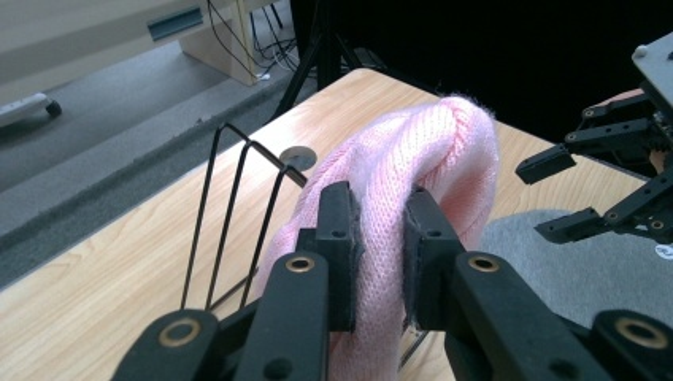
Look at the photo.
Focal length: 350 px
Give the depth of pixel <575, 113> relative to the camera. 118.9 cm
Give the depth of the pink knit at <413, 151> relative to the camera. 10.0 cm
Give the depth of pixel <537, 175> relative to the camera. 28.5 cm
Give the depth of pixel <621, 78> relative to the camera. 104.2 cm
